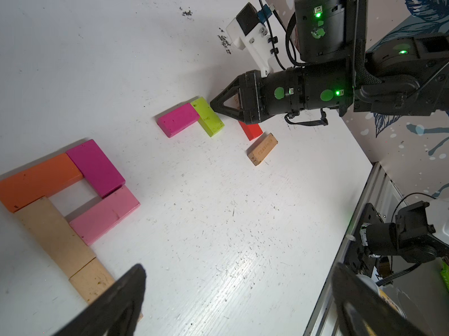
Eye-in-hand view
**Question:** For the red block @ (250, 131), what's the left/right correction for the gripper?
**Answer:** right: 2.6 centimetres

**Question:** how far do I still have to push forward to be even with the red block @ (250, 131)
**Answer:** ~28.5 centimetres

